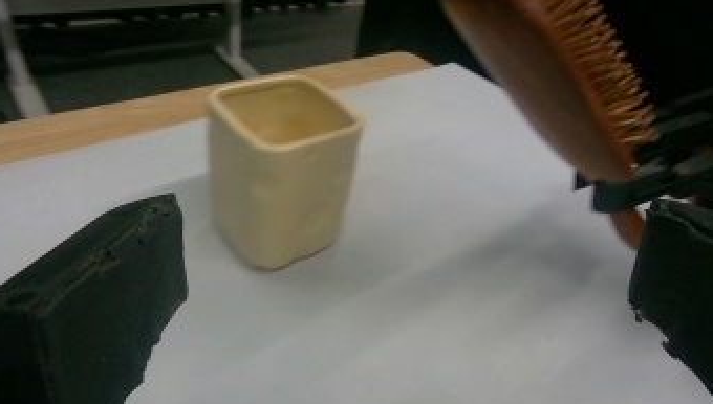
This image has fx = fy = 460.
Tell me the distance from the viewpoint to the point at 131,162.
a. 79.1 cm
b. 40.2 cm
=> b. 40.2 cm
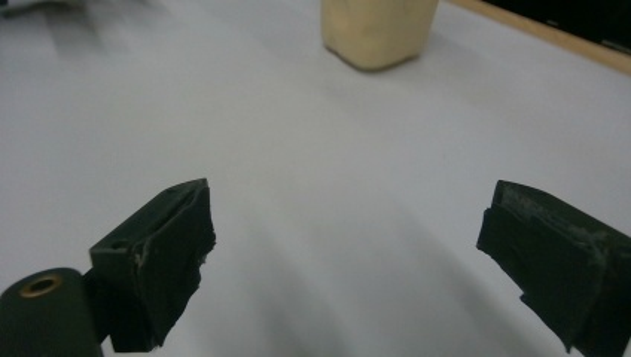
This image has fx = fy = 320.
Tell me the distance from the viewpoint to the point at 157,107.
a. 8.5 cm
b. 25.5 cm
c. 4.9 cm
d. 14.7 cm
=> b. 25.5 cm
